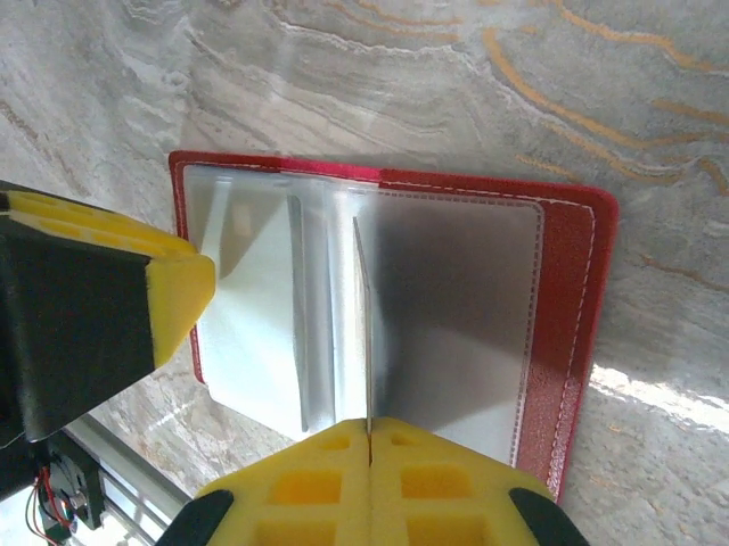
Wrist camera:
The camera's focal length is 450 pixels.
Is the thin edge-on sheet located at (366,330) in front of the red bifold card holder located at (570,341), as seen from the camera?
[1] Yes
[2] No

[2] No

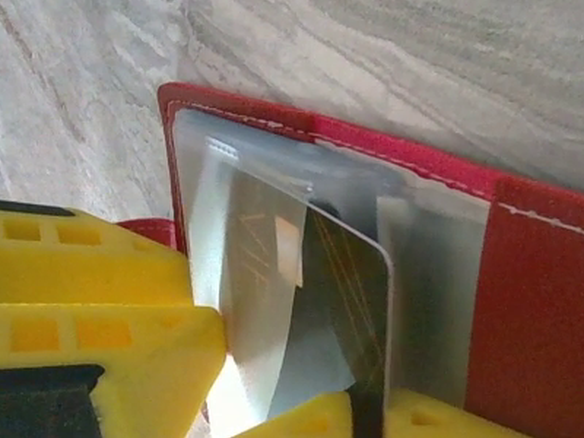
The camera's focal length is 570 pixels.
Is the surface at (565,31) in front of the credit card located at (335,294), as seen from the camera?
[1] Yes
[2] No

[1] Yes

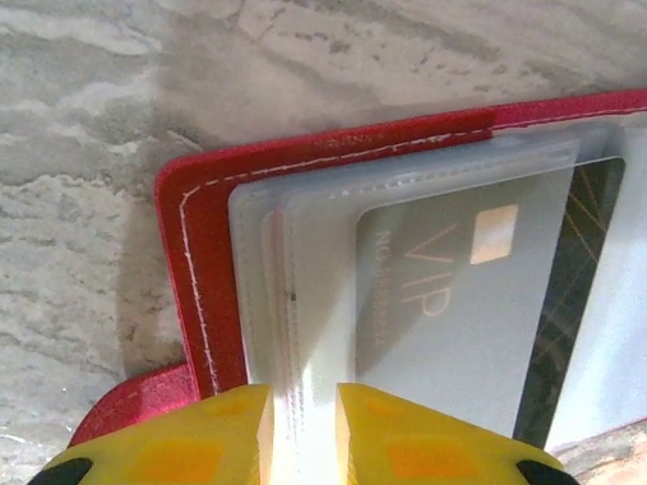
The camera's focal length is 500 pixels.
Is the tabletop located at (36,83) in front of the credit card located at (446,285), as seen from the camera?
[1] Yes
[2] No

[1] Yes

